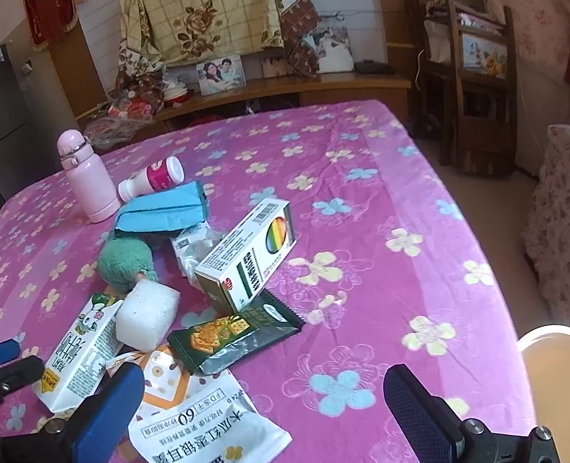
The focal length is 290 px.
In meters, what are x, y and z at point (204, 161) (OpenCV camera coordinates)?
(-0.148, -0.135, 0.516)

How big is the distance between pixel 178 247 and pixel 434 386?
0.871ft

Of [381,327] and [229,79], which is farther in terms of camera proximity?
[229,79]

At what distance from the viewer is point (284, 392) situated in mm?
172

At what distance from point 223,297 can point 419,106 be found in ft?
5.547

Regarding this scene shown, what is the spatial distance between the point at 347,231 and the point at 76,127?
2.214 m

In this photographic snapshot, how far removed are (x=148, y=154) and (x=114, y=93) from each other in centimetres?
117.3

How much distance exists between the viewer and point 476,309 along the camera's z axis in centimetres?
19.7

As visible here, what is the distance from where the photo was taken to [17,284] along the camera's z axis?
337 millimetres

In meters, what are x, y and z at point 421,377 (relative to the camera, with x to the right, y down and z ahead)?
(0.096, 0.095, 0.164)

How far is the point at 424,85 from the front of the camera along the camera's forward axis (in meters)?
1.325

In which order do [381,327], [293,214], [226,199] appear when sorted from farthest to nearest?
[226,199] → [293,214] → [381,327]

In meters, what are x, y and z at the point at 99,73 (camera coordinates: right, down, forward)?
(-1.157, -1.108, 1.393)

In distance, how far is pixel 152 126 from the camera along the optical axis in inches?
52.89

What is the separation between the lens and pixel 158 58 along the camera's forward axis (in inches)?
52.25

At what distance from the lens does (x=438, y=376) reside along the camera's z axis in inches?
6.38

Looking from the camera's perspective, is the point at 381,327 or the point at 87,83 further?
the point at 87,83

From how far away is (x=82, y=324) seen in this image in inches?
7.68

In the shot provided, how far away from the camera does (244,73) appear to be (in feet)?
4.601

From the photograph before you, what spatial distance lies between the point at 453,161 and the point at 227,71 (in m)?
1.232

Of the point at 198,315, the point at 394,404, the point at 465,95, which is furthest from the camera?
the point at 465,95

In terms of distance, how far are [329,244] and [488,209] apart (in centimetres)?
106.1
